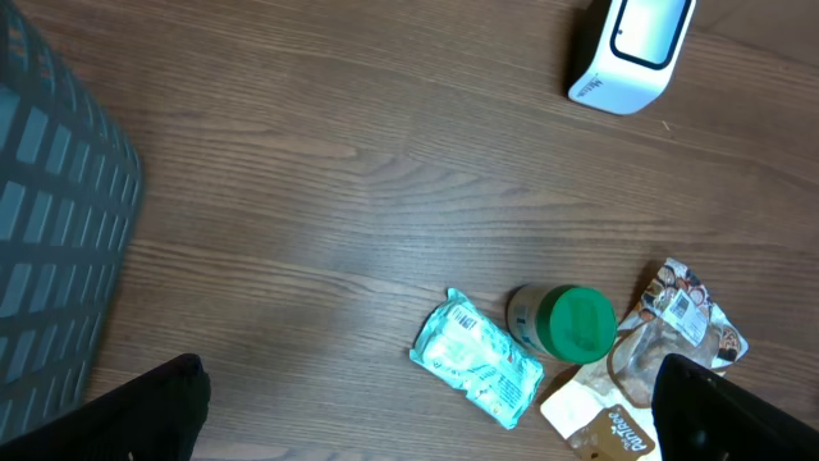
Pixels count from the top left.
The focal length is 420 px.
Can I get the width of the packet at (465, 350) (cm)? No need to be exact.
approx. 7cm

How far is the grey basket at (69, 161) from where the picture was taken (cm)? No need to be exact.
approx. 24cm

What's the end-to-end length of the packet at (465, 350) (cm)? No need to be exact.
approx. 12cm

